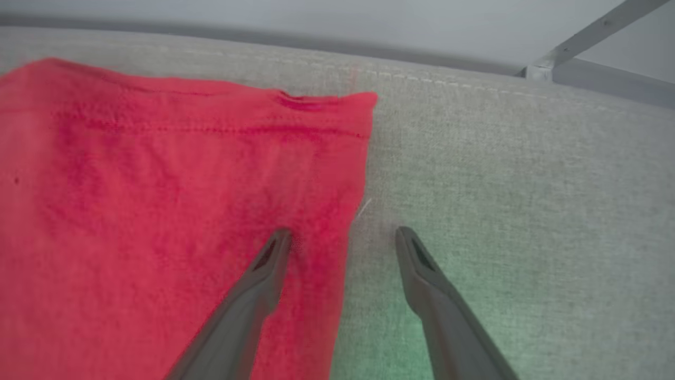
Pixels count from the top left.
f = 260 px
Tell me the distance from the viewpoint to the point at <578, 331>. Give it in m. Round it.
0.12m
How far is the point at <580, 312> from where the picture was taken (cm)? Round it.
13cm
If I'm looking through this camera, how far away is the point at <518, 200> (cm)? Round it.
13cm
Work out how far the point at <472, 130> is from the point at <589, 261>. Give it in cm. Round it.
9cm
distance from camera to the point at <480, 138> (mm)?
137mm
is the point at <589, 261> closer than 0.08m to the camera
no
